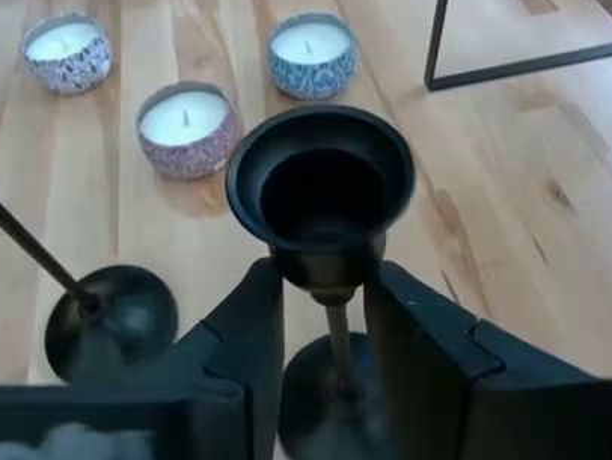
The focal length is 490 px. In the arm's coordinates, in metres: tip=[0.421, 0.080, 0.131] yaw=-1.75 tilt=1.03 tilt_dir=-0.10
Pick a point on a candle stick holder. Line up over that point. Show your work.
Candle stick holder: at (320, 195)
Going straight down, the gripper lands at: (353, 427)
Offset right in the image: about -0.001 m
Offset up in the image: about 0.010 m
Image right, in the arm's axes = (cos(yaw), sin(yaw)) = (cos(-1.75), sin(-1.75)) = (-0.178, -0.984)
Image up, in the arm's axes = (-sin(yaw), cos(yaw)) = (0.984, -0.178)
Move = offset right * image right + offset up * image up = -0.001 * (-0.178, -0.984) + 0.010 * (0.984, -0.178) = (0.010, -0.001) m
Target = tip + move = (0.421, 0.080) + (0.010, -0.001) = (0.431, 0.079) m
Length of the move = sqrt(0.010^2 + (-0.001)^2) = 0.010 m
Lined up to begin with (within 0.02 m)? 0.010 < 0.02, so yes
